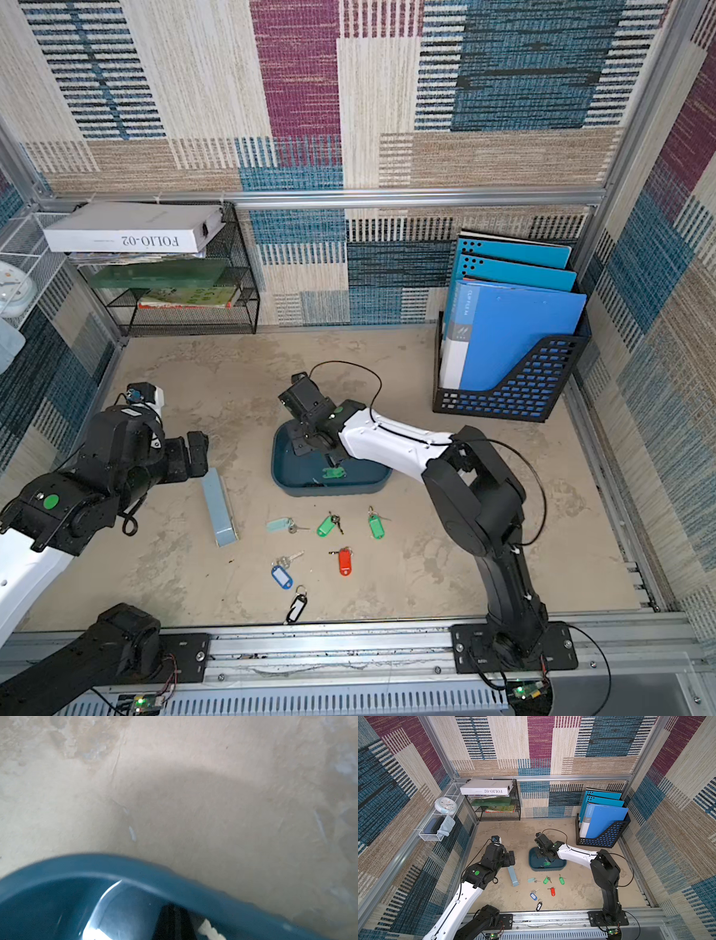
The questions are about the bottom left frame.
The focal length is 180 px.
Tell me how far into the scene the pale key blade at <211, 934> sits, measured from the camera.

10.6 cm

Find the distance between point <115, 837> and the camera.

11.5 cm

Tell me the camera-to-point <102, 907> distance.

10.9 cm

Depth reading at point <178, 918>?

8.6 cm

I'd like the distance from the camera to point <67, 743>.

11.8 cm

